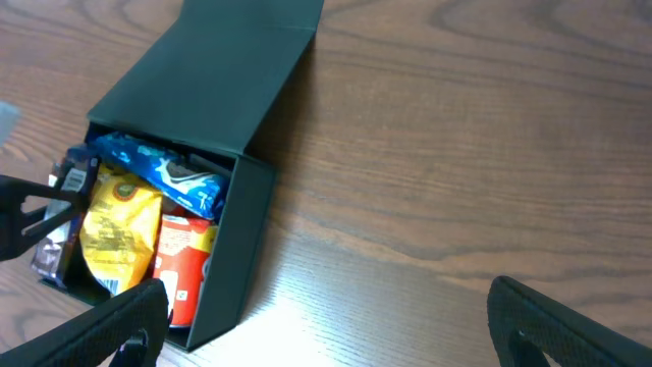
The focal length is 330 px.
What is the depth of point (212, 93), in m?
0.342
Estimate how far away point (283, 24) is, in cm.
39.0
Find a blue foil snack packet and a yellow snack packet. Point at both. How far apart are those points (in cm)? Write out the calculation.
Blue foil snack packet: pixel (196, 188), depth ≈ 30.0 cm
Yellow snack packet: pixel (123, 215), depth ≈ 33.0 cm
Gap in the image plane ≈ 8.9 cm
Depth gap = 33.0 - 30.0 = 3.0 cm
Distance = √(gap in the image plane² + depth gap²) = √(8.9² + 3.0²) = 9.4 cm
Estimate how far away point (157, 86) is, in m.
0.363
